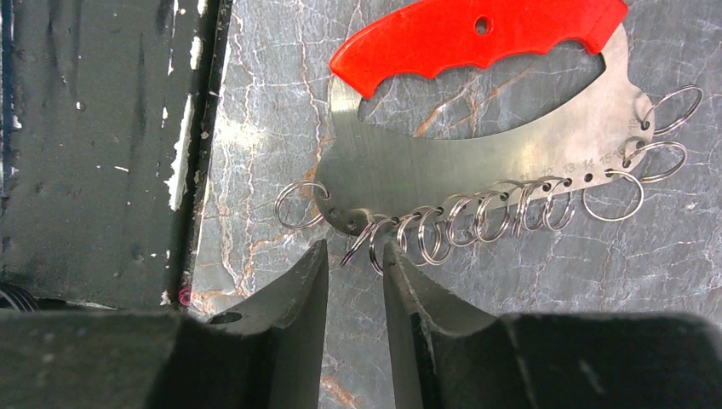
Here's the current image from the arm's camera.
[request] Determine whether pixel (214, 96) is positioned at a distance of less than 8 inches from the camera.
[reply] Yes
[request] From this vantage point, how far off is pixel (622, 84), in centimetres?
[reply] The camera is 15.5 centimetres from pixel (622, 84).
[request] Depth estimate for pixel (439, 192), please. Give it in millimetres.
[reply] It's about 161 millimetres away.
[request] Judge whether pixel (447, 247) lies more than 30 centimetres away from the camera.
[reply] No
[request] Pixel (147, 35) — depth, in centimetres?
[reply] Its depth is about 12.9 centimetres.
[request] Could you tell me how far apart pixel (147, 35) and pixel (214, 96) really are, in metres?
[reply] Best guess: 0.029 metres.
